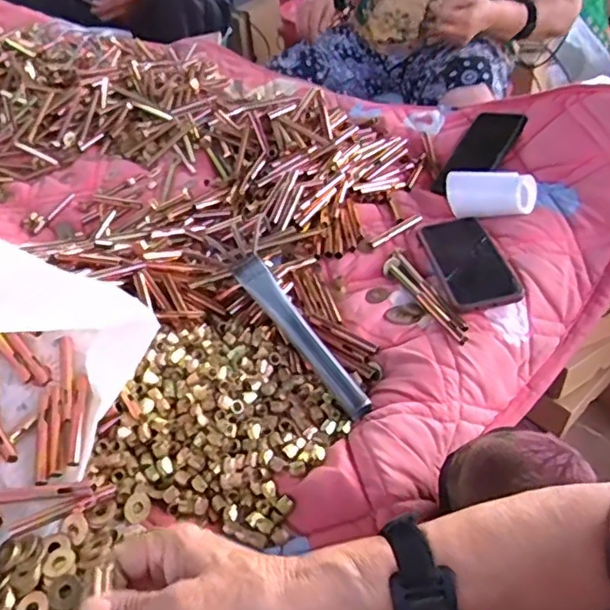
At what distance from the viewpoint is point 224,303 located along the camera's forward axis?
0.698 metres

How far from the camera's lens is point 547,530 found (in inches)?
13.56

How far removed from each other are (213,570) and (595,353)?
27.87 inches

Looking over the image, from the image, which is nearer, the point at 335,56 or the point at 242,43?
the point at 335,56

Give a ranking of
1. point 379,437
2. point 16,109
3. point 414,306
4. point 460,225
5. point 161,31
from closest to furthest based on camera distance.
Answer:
point 379,437
point 414,306
point 460,225
point 16,109
point 161,31

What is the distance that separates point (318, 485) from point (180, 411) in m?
0.149

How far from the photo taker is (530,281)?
0.645 m

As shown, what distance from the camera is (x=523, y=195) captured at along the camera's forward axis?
71.0cm

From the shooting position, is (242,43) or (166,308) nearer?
(166,308)

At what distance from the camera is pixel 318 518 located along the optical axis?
1.619ft

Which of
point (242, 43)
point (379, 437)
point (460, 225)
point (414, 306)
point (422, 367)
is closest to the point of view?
point (379, 437)

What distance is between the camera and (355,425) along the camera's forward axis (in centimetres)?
54.6

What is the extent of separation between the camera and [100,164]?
0.952m

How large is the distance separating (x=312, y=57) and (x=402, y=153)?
1.736ft

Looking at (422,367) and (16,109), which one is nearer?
(422,367)

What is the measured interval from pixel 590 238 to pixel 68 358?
0.579 meters

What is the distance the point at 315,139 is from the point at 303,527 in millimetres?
539

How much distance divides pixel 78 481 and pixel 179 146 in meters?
0.578

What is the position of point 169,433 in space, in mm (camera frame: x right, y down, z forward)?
(-124, 118, 545)

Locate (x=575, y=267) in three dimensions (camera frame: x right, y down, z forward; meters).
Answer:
(0.307, -0.042, 0.675)

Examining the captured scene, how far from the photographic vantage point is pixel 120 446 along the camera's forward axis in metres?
0.535

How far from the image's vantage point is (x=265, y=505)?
0.505 metres

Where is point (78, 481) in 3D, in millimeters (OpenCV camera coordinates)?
(-191, 149, 503)
